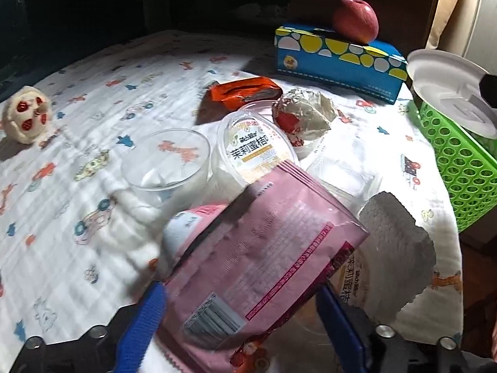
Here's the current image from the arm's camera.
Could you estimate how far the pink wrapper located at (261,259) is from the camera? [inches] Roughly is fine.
approx. 4 inches
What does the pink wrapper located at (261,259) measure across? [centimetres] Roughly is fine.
approx. 6 centimetres
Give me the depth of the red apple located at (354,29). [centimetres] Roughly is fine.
approx. 26 centimetres
